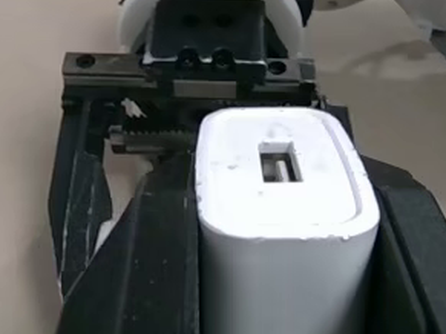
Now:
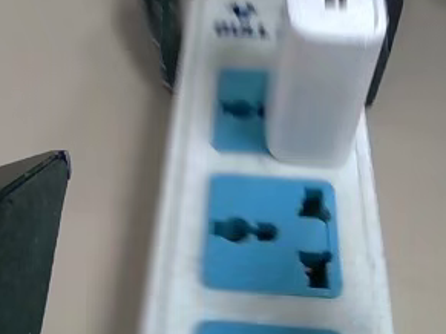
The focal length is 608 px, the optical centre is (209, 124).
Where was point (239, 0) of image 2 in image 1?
moved
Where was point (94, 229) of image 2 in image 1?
out of view
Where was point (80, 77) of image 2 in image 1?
out of view
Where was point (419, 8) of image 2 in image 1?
hidden
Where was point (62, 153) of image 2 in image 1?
on the gripper
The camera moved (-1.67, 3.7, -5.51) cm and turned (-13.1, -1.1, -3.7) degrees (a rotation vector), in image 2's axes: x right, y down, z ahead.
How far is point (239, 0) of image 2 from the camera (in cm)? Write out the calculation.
Same point in image 1: it moved, so can't triangulate
Depth ≈ 20.7 cm
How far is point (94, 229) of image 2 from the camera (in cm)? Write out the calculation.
Same point in image 1: out of view, so can't triangulate
Depth ≈ 19.5 cm
